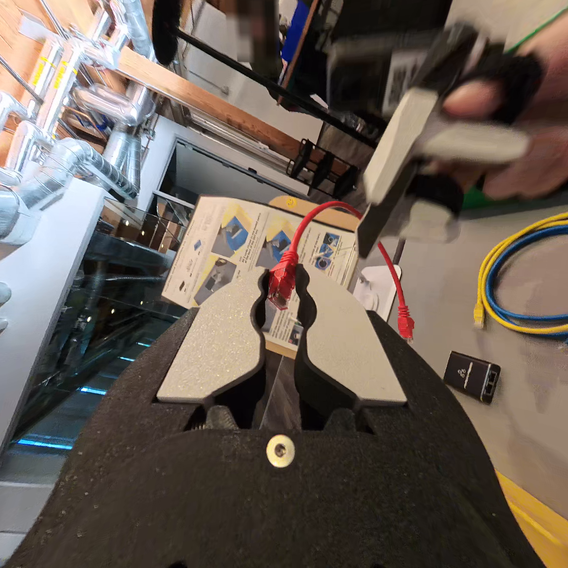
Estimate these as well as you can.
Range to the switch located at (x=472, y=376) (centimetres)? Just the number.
33.6
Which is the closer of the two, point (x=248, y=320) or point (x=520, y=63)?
point (x=248, y=320)
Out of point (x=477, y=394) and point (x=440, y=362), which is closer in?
point (x=477, y=394)
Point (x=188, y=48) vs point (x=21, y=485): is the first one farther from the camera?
Yes
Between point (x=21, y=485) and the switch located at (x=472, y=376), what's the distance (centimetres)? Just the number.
363.3
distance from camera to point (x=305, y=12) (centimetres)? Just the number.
179.8
